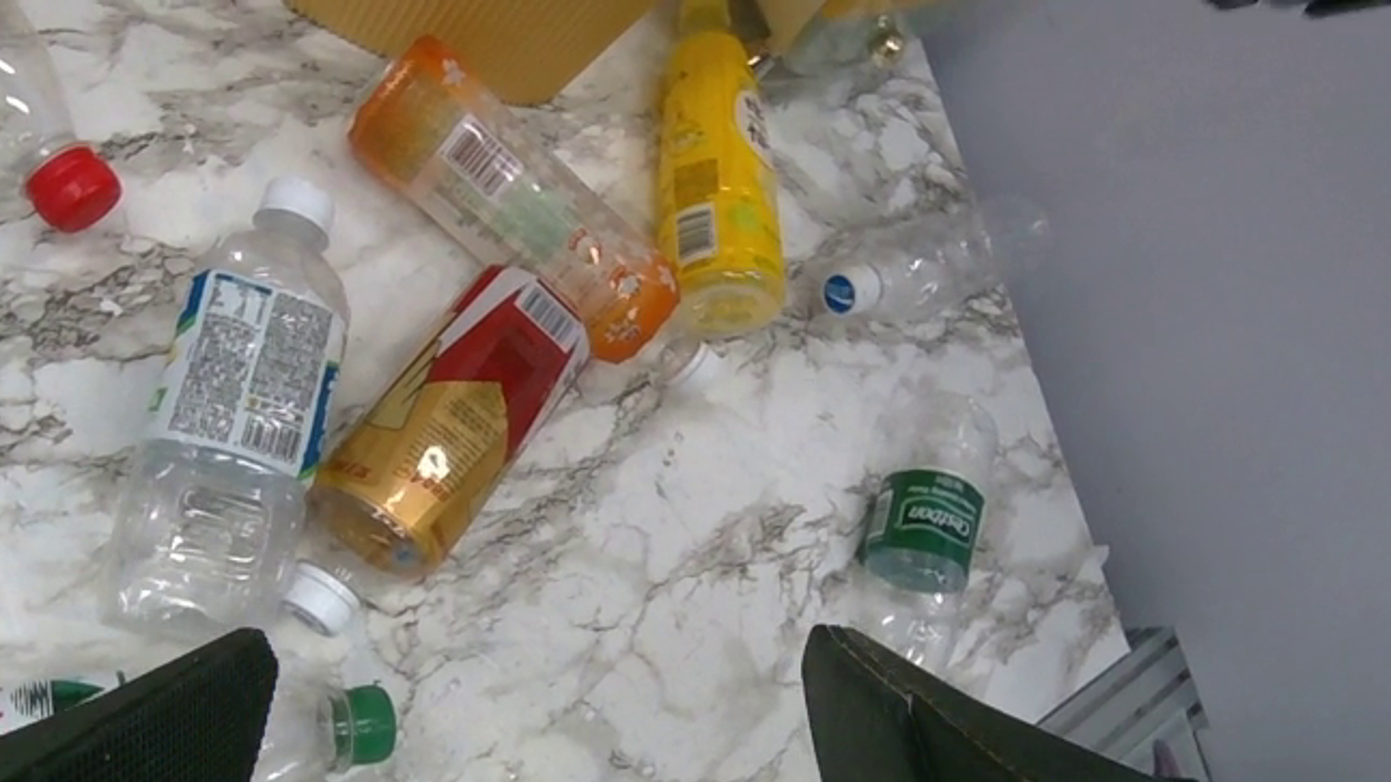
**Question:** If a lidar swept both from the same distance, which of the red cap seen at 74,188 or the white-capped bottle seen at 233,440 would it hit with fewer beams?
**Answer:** the red cap

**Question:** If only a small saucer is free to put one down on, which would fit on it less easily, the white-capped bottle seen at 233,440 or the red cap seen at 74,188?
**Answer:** the white-capped bottle

